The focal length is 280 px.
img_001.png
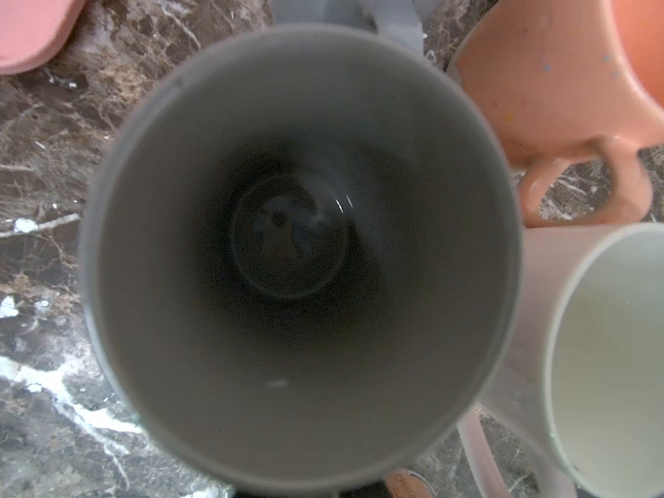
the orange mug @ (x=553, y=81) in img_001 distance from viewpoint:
112 mm
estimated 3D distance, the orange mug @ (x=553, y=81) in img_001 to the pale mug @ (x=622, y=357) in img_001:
107 mm
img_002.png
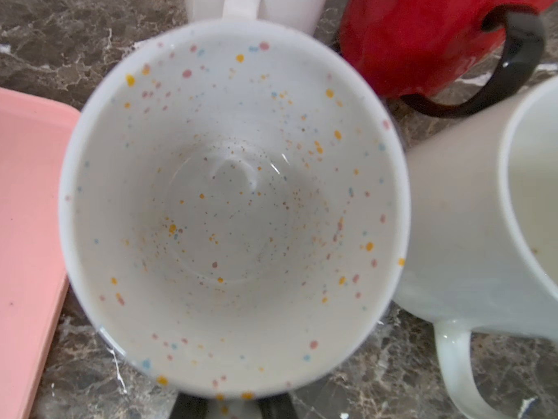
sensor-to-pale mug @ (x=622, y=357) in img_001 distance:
123 mm
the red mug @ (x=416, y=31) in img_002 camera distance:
148 mm
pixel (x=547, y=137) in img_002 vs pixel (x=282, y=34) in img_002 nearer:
pixel (x=282, y=34) in img_002
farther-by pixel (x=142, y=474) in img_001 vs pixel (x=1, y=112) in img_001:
24 mm
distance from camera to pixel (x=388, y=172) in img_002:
78 mm
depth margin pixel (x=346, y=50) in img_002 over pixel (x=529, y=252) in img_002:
98 mm
